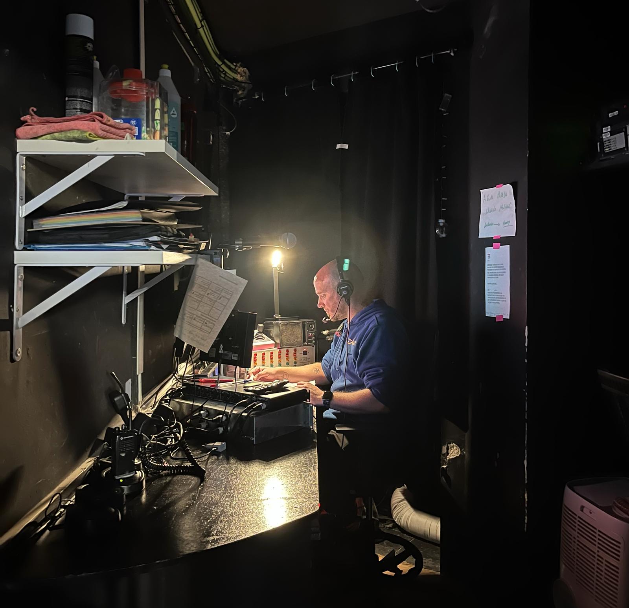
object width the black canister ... 0.07 m.
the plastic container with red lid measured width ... 0.15 m.
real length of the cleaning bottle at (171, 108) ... 0.28 m.
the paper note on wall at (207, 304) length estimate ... 0.25 m.
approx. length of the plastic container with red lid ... 0.22 m.
